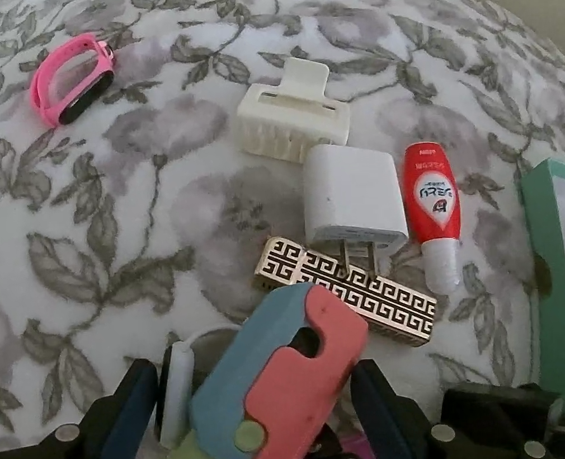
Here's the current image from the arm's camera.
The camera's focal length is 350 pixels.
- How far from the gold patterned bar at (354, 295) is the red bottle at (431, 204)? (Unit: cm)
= 6.0
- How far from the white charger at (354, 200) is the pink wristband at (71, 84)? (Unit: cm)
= 18.9
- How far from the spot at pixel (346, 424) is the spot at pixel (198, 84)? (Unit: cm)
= 19.7
